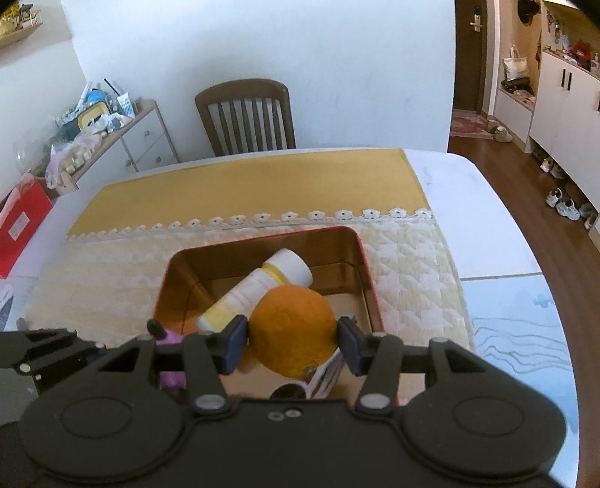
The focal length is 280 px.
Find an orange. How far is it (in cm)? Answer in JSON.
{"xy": [292, 326], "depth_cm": 12.7}
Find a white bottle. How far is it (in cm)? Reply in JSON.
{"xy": [284, 268], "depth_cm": 23.9}
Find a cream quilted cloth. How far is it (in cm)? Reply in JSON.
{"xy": [98, 288], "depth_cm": 33.4}
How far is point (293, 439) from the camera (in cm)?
4.6
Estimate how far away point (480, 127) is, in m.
1.975
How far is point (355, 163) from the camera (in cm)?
42.1
